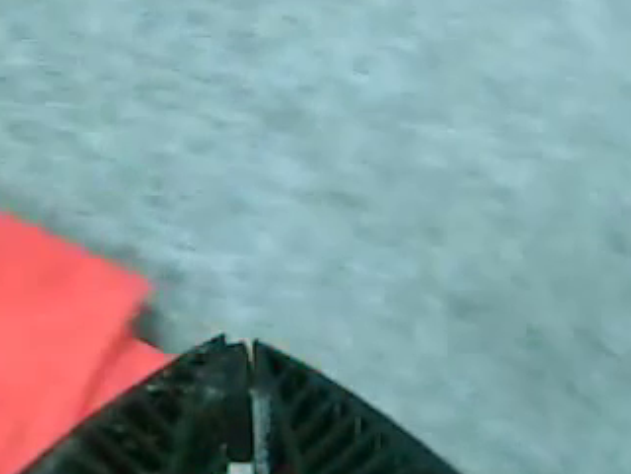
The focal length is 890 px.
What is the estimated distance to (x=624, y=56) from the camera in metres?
0.311

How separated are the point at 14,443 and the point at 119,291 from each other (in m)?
0.049

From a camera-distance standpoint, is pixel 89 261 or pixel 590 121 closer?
pixel 89 261

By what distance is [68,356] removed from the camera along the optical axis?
0.247m

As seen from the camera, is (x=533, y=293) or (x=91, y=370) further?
(x=533, y=293)

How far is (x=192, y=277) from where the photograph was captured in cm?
26.7

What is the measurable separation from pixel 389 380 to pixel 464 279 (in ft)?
0.134

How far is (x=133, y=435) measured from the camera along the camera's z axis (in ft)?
0.360

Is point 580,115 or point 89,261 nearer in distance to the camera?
point 89,261

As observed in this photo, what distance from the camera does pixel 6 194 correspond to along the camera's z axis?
0.257 metres

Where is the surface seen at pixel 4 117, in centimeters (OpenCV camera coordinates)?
(-9.0, -3.4, 25.9)

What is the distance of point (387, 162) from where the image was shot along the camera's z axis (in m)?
0.285

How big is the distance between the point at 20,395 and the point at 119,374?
0.088 feet

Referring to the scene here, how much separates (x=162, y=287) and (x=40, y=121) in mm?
60

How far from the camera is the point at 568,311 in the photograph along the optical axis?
0.299 m

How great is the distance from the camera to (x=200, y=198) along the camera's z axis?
26.9 cm

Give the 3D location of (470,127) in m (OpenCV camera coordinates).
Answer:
(0.051, -0.036, 0.294)

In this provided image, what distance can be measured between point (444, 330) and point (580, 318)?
0.050m

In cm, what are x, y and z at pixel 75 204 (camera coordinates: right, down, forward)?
(-7.0, -0.9, 26.1)

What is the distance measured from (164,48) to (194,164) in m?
0.036

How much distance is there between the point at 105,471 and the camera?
10.3 cm
